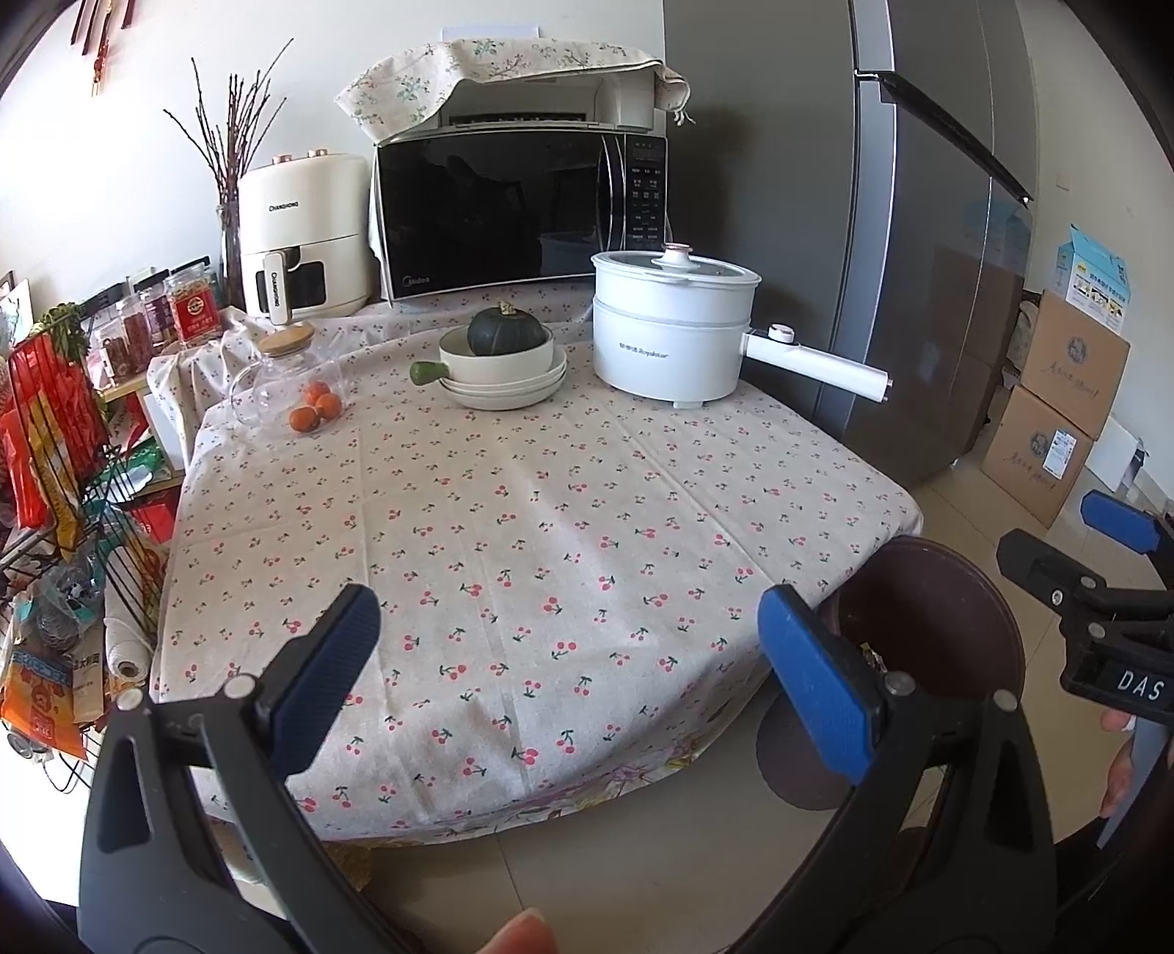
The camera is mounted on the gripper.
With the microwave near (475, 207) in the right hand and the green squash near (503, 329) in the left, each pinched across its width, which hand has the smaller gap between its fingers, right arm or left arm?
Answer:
left arm
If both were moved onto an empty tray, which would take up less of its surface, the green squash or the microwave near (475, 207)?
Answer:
the green squash
